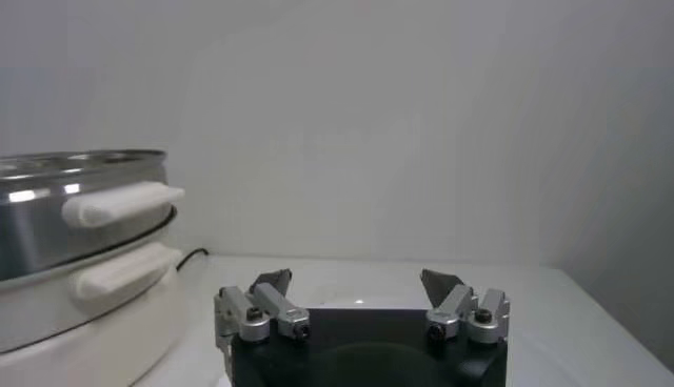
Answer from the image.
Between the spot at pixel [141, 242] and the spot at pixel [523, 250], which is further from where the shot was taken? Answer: the spot at pixel [523, 250]
